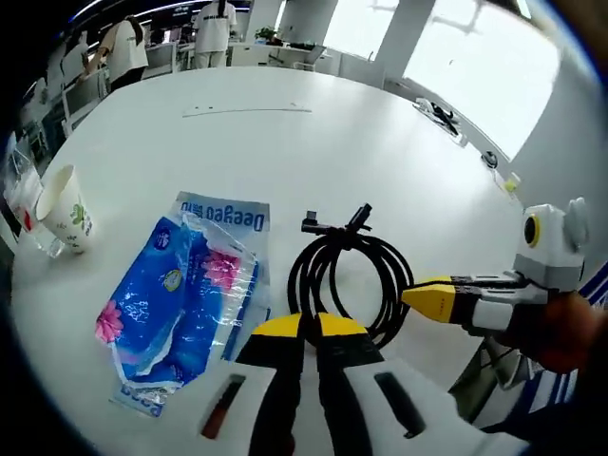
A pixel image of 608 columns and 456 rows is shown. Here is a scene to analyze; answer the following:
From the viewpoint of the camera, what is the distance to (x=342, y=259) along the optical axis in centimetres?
20.0

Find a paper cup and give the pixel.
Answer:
[66, 209]

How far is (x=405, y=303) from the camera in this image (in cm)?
15.7

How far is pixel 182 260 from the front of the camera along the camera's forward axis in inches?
5.07

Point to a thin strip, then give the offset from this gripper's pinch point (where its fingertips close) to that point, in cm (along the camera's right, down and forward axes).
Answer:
[247,110], offset (-12.8, -29.2, 22.9)

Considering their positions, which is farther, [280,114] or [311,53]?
[311,53]

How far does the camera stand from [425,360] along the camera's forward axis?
0.15 metres

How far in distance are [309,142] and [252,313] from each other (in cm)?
28.3

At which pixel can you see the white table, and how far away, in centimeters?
(285, 161), 27.1 centimeters

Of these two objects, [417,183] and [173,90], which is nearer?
[417,183]

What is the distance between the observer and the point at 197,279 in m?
0.13

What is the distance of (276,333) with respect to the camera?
8.6 cm

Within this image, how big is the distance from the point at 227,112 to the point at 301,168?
22.5 centimetres

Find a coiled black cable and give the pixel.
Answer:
(347, 271)

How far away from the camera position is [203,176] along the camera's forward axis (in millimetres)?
220

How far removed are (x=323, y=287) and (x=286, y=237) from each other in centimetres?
6.1

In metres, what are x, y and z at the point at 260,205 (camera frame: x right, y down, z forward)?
(-0.044, -0.019, 0.176)

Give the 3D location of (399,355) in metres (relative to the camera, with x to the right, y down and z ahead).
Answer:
(0.086, 0.124, 0.150)

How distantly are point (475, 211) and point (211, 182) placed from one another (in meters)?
0.56

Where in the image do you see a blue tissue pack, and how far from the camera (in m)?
(176, 305), 0.115 m

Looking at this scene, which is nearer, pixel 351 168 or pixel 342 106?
pixel 351 168

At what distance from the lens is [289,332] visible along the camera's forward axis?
0.09 meters
